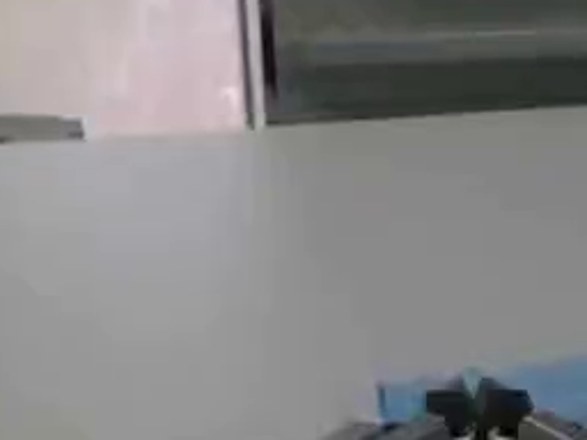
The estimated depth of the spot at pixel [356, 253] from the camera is 399 millimetres.
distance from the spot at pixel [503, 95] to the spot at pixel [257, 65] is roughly 698 millimetres
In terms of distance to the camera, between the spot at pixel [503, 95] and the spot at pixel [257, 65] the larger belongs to the spot at pixel [503, 95].
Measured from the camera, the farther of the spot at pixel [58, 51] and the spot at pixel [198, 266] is the spot at pixel [58, 51].
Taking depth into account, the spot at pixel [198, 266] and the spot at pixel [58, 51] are 1380 millimetres apart.
